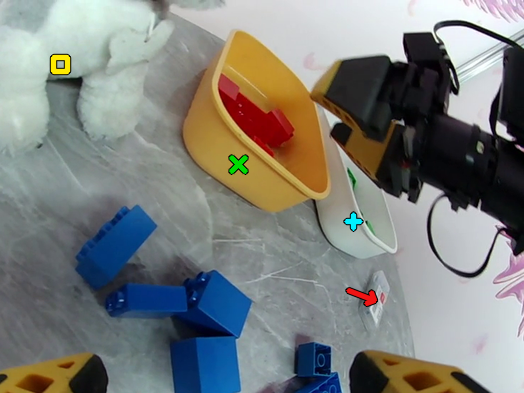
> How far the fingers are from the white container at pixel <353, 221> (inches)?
11.8 inches
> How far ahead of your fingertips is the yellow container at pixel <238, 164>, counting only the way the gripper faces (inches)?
7.4 inches
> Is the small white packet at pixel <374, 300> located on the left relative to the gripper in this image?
no
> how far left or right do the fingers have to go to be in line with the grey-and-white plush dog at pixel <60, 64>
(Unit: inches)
4.0 inches left
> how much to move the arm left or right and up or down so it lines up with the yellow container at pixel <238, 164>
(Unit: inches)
0.2 inches right, then 0.5 inches up
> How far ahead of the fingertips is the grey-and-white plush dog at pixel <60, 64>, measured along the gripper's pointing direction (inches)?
4.2 inches
